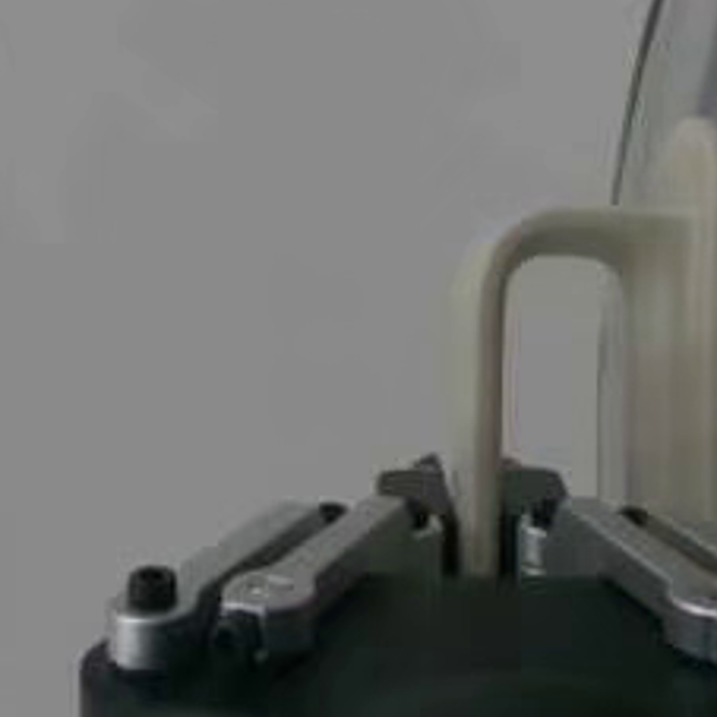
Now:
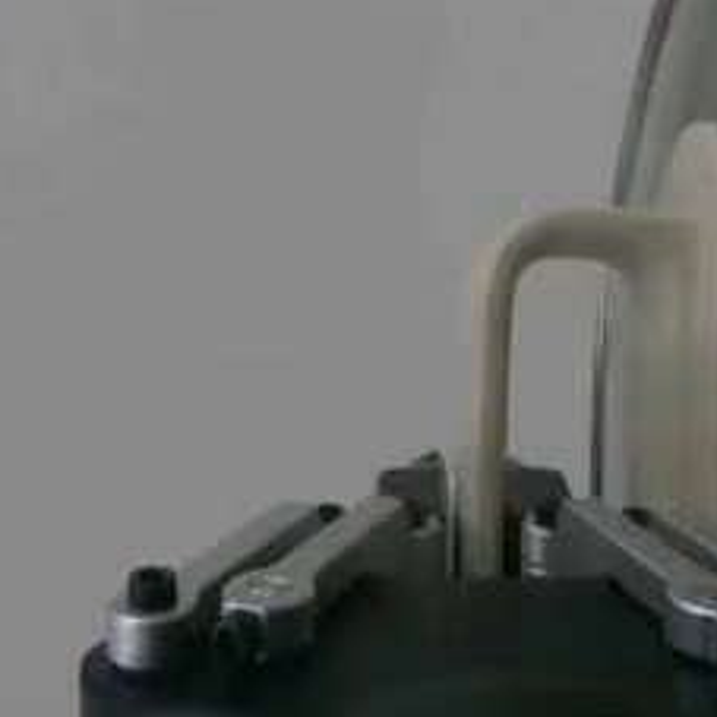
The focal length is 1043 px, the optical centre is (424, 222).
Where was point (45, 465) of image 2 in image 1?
[87, 467]
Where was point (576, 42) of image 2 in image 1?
[616, 28]
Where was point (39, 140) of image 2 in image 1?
[75, 137]
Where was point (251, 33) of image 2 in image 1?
[287, 24]
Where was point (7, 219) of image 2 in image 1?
[44, 217]
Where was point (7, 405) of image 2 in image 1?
[48, 406]
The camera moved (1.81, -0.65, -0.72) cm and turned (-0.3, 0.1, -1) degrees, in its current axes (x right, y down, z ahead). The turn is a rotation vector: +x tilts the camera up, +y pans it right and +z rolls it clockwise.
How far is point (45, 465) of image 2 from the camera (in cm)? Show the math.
Match in image 1: (87, 467)
Lens distortion: small
Without the rotation = (87, 467) rotated by (0.3, -0.1, 1) degrees = (81, 455)
Shift in x = 81 - 45 = 36 px
Pixels from centre = 81 - 424 = -343 px
Depth = (focal length * move right - pixels from centre * move ahead) / shift = (1043 * 1.81 - (-343) * (-0.72)) / 36 = (1887.83 - 246.96) / 36 = 1640.87 / 36 = 45.6 cm
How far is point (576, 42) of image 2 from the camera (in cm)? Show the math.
Match in image 1: (616, 28)
Lens distortion: small
Without the rotation = (616, 28) rotated by (0.3, -0.1, 1) degrees = (618, 26)
Shift in x = 618 - 576 = 42 px
Pixels from centre = 618 - 424 = 194 px
Depth = (focal length * move right - pixels from centre * move ahead) / shift = (1043 * 1.81 - 194 * (-0.72)) / 42 = (1887.83 - (-139.68)) / 42 = 2027.51 / 42 = 48.3 cm
